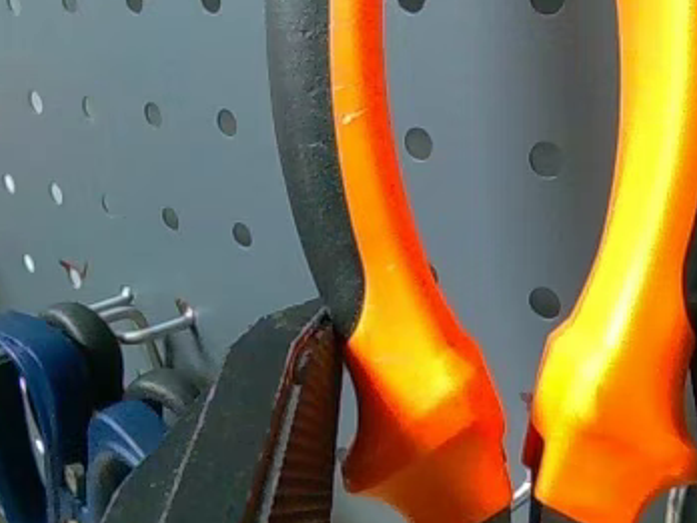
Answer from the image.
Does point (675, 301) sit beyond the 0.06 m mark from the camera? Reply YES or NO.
YES
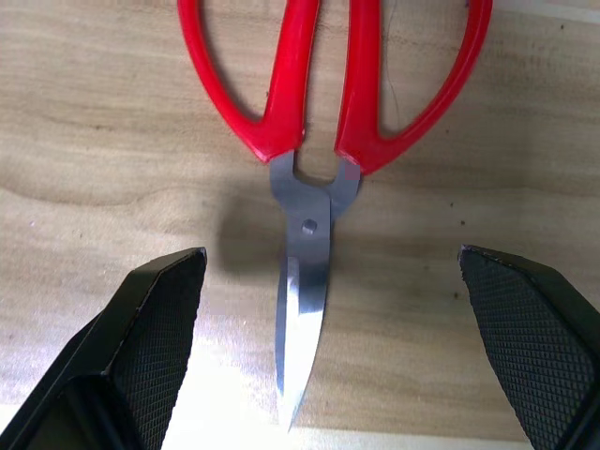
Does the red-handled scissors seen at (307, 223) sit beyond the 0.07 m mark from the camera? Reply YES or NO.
YES
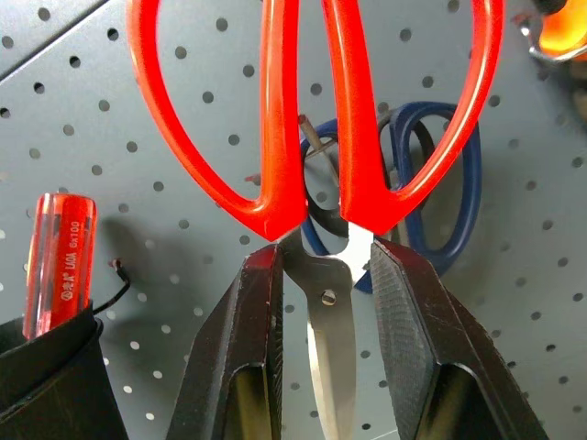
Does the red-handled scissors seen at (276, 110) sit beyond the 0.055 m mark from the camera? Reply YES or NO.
YES
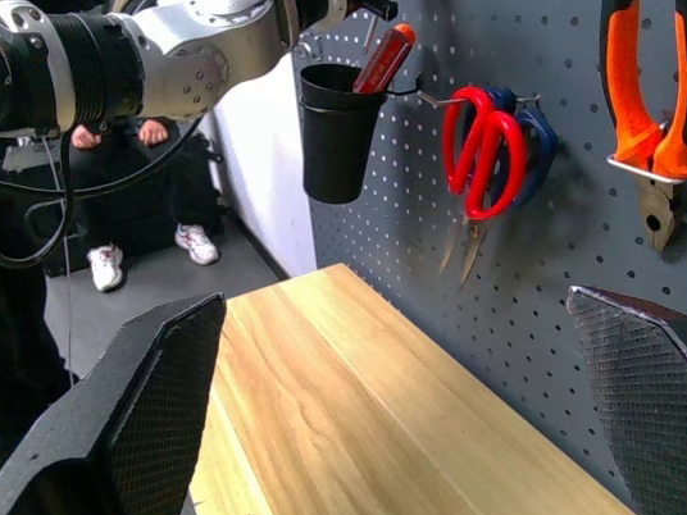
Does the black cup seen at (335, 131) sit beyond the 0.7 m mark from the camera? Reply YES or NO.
NO
